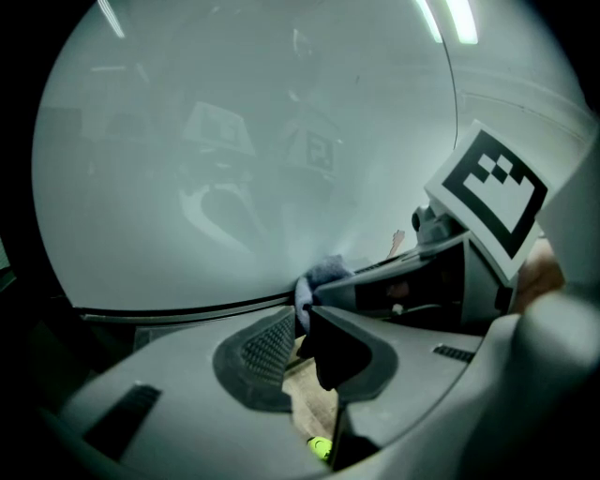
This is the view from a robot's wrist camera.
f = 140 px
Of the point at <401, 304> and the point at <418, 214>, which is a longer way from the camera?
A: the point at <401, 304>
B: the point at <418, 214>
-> B
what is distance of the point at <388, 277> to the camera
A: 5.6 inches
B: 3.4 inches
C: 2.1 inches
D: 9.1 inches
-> B
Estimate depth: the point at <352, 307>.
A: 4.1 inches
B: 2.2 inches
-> A
